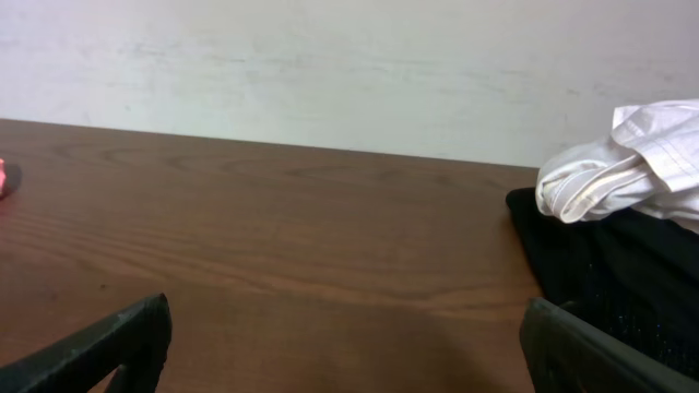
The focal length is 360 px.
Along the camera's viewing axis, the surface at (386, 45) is 53.6 centimetres out.
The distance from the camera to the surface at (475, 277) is 36.0 centimetres.
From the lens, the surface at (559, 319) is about 8.0 centimetres away.
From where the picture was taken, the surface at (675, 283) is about 24.8 centimetres away.
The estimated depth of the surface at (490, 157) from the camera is 60.0 centimetres.
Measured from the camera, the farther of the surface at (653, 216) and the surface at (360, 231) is the surface at (360, 231).
